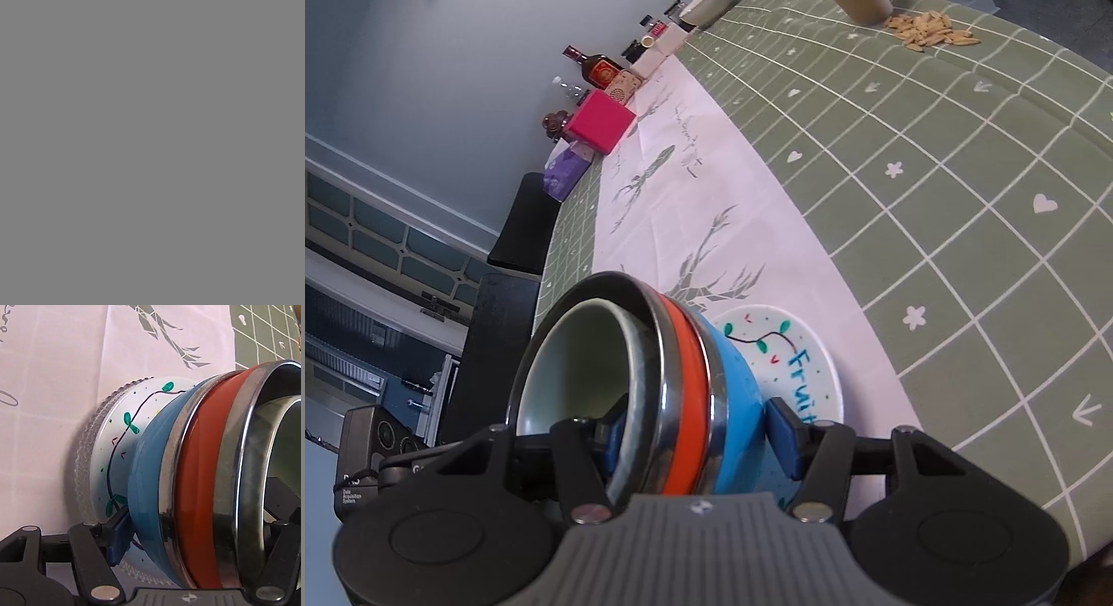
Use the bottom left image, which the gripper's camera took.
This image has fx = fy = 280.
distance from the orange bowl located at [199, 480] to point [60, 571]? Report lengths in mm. 117 mm.
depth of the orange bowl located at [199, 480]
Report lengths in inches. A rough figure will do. 4 in.
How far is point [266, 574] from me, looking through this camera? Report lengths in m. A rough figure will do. 0.07 m.
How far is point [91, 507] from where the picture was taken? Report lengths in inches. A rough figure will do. 6 in.
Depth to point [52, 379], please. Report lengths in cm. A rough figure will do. 18 cm.
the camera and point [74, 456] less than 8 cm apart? No.
